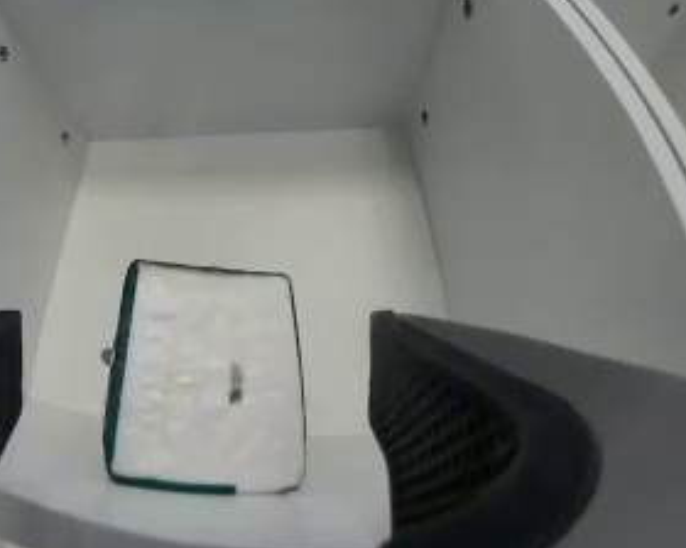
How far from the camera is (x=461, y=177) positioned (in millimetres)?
317

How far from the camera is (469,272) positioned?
0.328 meters

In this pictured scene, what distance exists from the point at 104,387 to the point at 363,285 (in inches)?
10.10

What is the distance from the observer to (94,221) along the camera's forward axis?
1.104 ft

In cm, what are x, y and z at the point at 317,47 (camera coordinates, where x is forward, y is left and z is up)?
(28.1, 1.0, 18.6)

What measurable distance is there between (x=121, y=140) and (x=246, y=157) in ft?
0.504

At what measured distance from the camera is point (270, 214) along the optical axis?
37.5cm

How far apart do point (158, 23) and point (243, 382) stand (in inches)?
10.50

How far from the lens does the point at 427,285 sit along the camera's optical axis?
1.265ft

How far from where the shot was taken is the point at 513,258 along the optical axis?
261 millimetres

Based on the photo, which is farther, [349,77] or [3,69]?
[349,77]

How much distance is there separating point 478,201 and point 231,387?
231 millimetres

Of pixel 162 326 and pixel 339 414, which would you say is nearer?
pixel 162 326

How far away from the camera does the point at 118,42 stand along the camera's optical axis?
0.227 m

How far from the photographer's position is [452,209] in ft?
1.130

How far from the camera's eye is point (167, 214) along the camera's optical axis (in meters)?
0.354

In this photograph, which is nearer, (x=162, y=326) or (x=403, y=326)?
(x=403, y=326)

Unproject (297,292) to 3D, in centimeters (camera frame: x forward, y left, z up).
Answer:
(36.1, 4.1, -1.8)

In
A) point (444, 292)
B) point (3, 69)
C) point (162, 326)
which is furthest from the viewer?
point (444, 292)

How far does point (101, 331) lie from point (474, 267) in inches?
12.93

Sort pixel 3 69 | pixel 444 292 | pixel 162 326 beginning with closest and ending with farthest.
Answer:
pixel 162 326 < pixel 3 69 < pixel 444 292

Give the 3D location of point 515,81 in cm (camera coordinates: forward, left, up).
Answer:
(22.1, -11.5, 10.7)

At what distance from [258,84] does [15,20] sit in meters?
0.235
